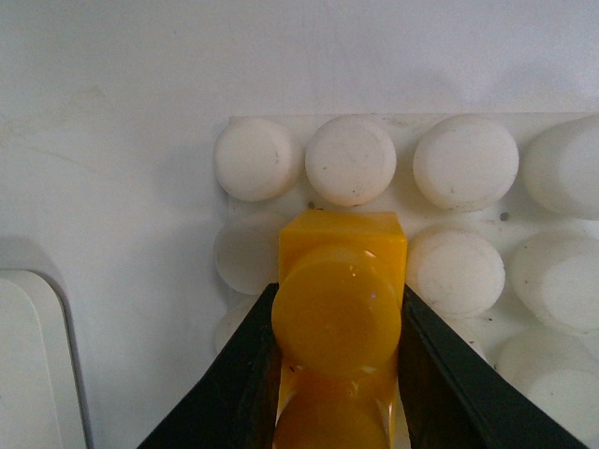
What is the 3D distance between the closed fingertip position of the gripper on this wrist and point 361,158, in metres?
0.039

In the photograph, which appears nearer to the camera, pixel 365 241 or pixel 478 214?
pixel 365 241

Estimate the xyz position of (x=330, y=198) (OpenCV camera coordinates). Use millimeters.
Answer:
(9, -9, 109)

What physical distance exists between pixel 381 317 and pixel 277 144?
0.200 ft

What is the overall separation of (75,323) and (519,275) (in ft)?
0.619

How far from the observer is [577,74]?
0.355 ft

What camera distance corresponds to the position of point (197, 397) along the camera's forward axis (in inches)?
2.44

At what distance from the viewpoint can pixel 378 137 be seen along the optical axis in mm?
102

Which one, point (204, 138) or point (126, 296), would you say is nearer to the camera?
point (204, 138)

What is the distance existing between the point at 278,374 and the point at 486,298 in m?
0.060

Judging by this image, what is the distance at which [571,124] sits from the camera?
0.311 ft

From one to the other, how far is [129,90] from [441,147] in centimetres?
12.1

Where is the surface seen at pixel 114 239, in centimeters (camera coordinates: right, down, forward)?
(-8.1, 0.4, 16.3)

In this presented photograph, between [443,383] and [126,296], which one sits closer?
[443,383]

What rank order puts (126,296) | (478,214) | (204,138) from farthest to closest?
(126,296)
(204,138)
(478,214)

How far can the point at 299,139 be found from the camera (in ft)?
0.392

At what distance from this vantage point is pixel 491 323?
0.119 meters

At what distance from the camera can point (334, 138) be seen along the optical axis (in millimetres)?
105

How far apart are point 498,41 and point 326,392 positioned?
112 millimetres

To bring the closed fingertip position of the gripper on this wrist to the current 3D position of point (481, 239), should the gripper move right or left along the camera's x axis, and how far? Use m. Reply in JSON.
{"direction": "right", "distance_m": 0.040}

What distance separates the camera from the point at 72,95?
15.6cm

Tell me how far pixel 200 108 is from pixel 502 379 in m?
0.128

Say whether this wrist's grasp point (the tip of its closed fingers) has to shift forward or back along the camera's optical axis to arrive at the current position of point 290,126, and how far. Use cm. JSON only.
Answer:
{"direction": "forward", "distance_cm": 2.0}

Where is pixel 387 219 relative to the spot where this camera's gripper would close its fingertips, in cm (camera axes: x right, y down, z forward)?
(1.5, -2.1, 0.5)

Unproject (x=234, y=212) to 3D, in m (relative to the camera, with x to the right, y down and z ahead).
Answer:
(-0.023, -0.006, 0.135)

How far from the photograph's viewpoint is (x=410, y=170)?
116mm

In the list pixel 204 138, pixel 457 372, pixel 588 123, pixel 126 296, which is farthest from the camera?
pixel 126 296
